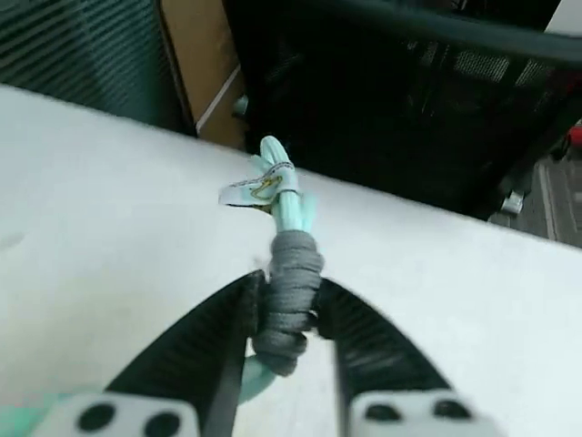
Let me know the depth of the point at (546, 391). A rough figure will do.

The camera is 34 cm from the point at (546, 391).

From the camera's point of view, which is nearer: the grey wrapping @ (288, 272) or the point at (185, 185)?

I'd say the grey wrapping @ (288, 272).

Less than 80 cm from the camera: is that where the point at (203, 93) is?

No.

